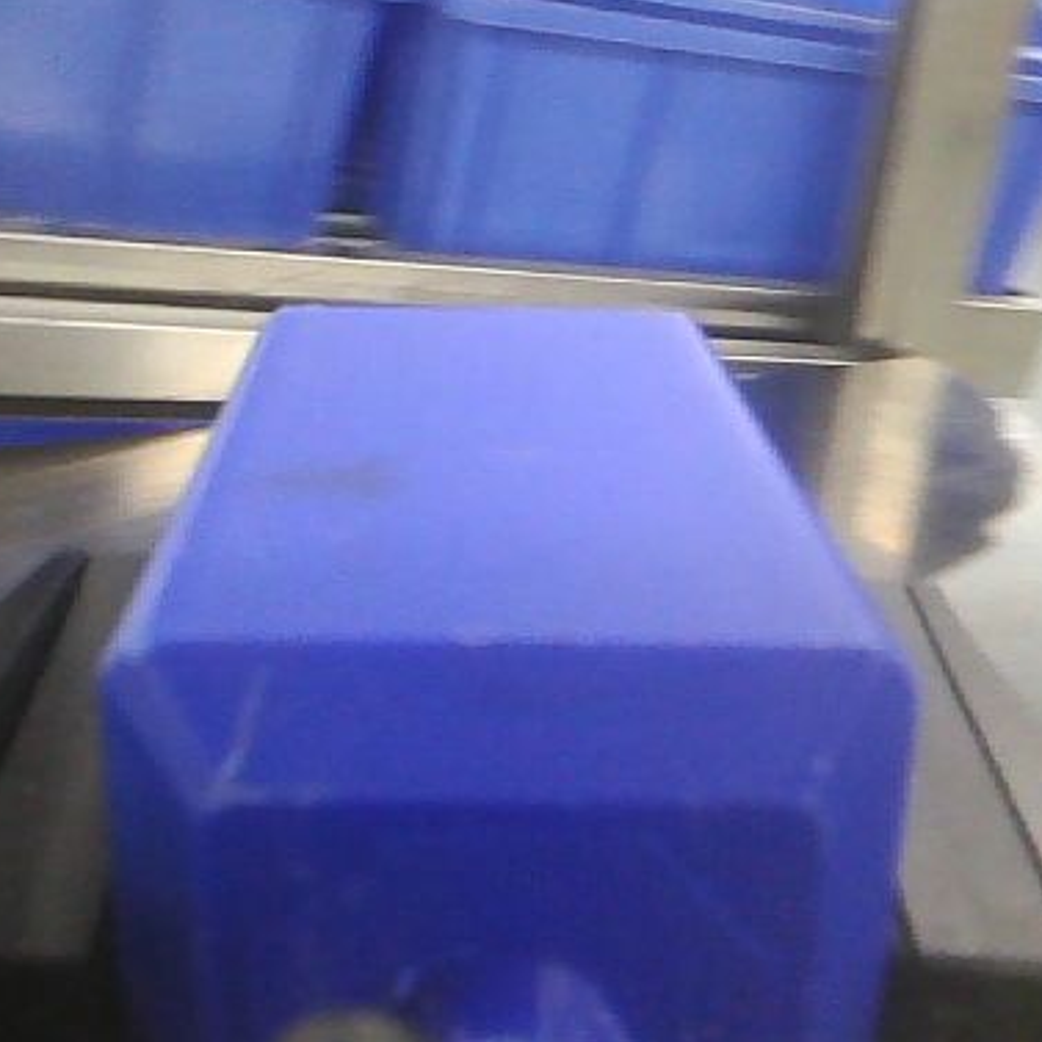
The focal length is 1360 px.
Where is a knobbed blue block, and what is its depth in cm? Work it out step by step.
Pixel: (487, 706)
Opposite edges: (103, 699), (913, 699)
Apparent size = 913 − 103 = 810 px
True size ≈ 4.3 cm
Depth = focal length × true size ÷ apparent size = 1360 × 4.3 ÷ 810 = 7.2 cm
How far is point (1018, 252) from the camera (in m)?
0.916
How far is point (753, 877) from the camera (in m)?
0.069
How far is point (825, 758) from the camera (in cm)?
6.9
